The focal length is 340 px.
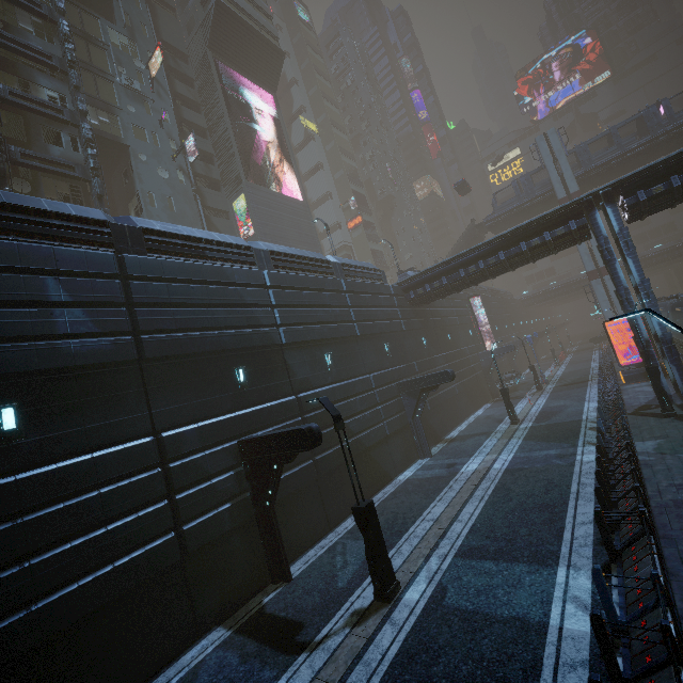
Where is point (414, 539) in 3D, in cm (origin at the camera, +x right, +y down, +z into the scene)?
(255, 689, 1189)

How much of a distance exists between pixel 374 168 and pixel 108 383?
3070 inches

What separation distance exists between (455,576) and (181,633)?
7743 mm

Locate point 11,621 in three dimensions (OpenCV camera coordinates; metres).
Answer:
(-6.93, 5.88, 7.16)

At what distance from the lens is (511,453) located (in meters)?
17.7

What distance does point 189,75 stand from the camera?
3606 centimetres

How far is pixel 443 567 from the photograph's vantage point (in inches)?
388

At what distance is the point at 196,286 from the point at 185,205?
20199mm

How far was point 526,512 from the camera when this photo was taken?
11.5 metres

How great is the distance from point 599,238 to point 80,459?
25.2 meters

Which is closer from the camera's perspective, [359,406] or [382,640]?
[382,640]

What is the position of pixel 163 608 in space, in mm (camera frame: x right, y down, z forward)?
(-4882, 7345, 9383)

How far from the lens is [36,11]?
2239cm

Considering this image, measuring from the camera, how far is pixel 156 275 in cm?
1181

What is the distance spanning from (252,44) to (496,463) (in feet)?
155

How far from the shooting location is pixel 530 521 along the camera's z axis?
1091cm

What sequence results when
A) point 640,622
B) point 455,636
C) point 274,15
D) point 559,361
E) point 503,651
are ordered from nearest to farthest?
1. point 640,622
2. point 503,651
3. point 455,636
4. point 559,361
5. point 274,15

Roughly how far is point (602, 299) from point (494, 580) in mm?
39704

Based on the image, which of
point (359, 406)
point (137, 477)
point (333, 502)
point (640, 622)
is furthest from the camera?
point (359, 406)

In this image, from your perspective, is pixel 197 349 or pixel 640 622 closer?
pixel 640 622

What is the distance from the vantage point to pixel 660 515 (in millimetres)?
9344

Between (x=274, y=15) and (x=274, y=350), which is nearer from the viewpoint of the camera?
(x=274, y=350)

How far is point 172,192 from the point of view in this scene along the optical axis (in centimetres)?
2836
